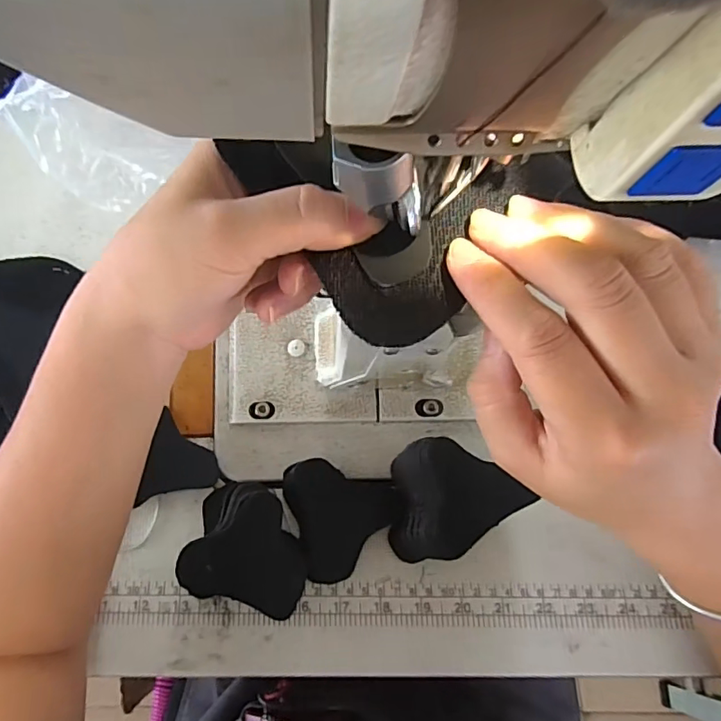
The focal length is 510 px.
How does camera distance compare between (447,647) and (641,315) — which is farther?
(447,647)

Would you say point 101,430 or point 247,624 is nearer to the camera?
point 101,430

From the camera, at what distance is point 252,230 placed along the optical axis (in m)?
0.161

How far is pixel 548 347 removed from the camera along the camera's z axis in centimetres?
15.4

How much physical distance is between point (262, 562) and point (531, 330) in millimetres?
208

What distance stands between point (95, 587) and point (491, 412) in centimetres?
22.5

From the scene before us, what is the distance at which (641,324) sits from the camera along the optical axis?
5.94 inches

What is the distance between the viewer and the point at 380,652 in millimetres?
306

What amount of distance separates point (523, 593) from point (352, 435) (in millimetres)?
149

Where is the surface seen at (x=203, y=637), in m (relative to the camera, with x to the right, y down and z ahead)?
(-0.099, 0.175, 0.297)

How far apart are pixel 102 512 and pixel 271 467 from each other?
5.10 inches

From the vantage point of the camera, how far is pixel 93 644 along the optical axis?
289 mm

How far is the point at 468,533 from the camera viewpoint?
0.953 ft

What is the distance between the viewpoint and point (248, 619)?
0.991 feet

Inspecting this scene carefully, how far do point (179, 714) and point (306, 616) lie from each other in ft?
0.812

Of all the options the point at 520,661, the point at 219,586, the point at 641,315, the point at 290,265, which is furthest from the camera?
the point at 520,661

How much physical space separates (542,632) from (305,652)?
0.488 ft

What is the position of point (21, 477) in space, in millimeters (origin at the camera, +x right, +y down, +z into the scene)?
(-145, 50, 201)

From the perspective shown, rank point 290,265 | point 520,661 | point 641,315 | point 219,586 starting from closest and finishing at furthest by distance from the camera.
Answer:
point 641,315, point 290,265, point 219,586, point 520,661

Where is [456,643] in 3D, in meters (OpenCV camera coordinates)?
(0.059, 0.179, 0.310)

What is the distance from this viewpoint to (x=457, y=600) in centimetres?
31.7

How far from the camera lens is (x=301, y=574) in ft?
0.947

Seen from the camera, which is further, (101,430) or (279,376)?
(279,376)
